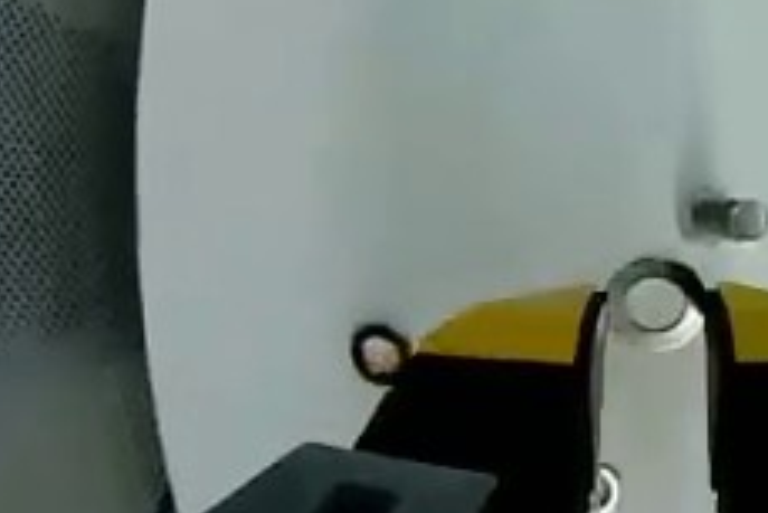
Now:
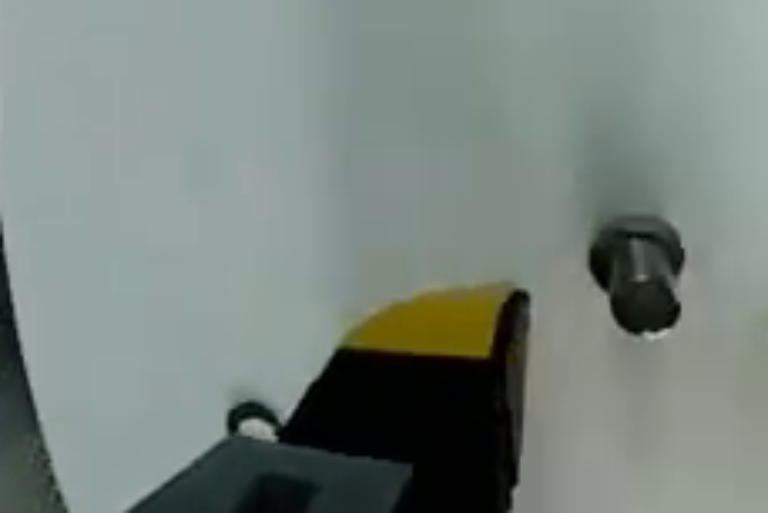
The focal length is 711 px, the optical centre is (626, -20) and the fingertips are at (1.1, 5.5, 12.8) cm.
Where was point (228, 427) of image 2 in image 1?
[350, 352]
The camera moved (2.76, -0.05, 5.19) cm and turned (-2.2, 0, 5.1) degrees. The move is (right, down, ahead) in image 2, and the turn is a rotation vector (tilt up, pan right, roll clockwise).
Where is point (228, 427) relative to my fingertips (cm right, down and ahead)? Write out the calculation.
In image 1: (350, 352)
Lens distortion: too large to triangulate
Depth ~ 13.1 cm
Right of the camera ~ -10.0 cm
Down from the camera ~ 11.2 cm
Offset = (right, down, depth) - fingertips = (-10.0, 11.2, 13.1) - (1.1, 5.5, 12.8) = (-11.1, 5.7, 0.3) cm
Between the fingers? no
